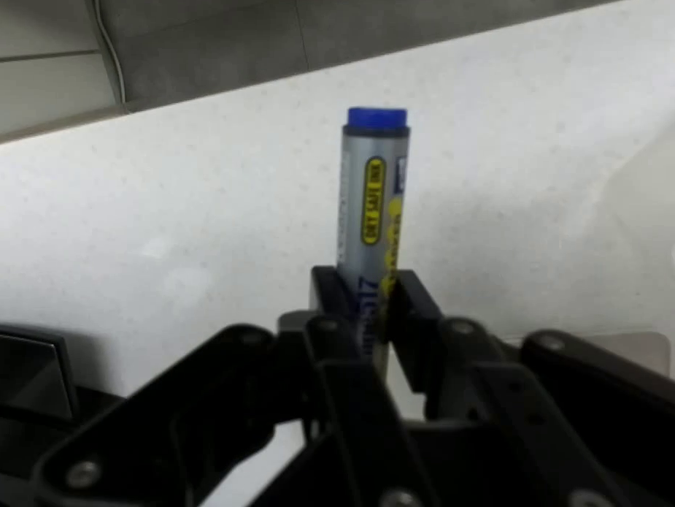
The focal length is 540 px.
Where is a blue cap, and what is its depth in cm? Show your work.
Position in the image: (369, 118)
Edges: (347, 117), (406, 119)
Size in the image = sqrt((406 - 347)^2 + (119 - 117)^2) = 59 px
Physical size: about 1.5 cm
Depth = focal length * physical size / size in the image = 540 * 1.5 / 59 = 13.7 cm
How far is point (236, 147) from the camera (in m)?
0.29
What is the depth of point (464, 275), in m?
0.28
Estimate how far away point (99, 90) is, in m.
1.09
